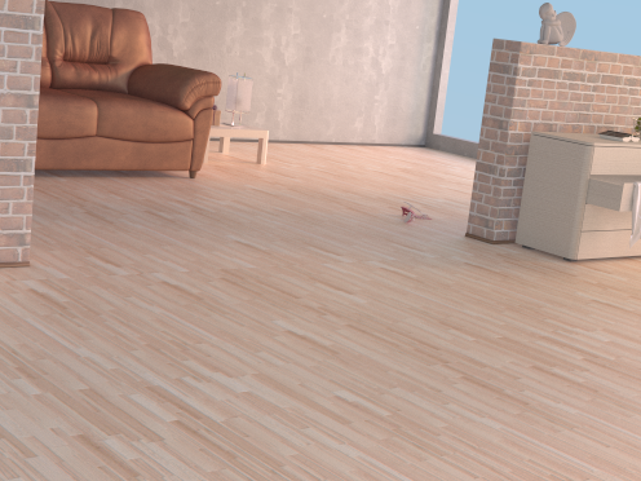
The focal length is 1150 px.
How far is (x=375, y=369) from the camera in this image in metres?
3.60

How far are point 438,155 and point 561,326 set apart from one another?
5.67 metres

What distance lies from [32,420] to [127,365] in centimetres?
54

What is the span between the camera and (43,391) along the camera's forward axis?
309cm

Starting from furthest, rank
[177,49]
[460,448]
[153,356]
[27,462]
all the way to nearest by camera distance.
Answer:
[177,49]
[153,356]
[460,448]
[27,462]

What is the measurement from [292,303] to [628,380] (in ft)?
4.18

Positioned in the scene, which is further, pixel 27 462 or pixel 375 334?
pixel 375 334

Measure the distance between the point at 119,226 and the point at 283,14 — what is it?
4.36 metres

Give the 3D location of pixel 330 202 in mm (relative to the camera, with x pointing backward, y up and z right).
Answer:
(-6773, 225, 59)

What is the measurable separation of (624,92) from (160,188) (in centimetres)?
269

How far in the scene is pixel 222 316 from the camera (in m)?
4.03

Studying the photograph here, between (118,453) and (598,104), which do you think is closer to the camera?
(118,453)

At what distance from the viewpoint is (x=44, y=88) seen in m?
6.84

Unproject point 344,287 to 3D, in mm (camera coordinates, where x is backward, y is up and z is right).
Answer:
(-4655, -192, 98)

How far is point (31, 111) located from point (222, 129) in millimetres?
3579

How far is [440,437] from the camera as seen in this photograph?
3055mm

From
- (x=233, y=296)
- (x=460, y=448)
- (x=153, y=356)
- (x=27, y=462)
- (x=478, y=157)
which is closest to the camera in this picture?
(x=27, y=462)

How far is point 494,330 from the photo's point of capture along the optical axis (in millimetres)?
4243

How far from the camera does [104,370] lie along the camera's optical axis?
331cm

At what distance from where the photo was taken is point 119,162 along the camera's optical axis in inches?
265

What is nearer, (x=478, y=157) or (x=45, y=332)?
(x=45, y=332)

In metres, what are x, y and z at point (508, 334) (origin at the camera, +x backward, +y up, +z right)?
(-4.21, -0.35, 0.70)

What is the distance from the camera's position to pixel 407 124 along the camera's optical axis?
34.1 ft
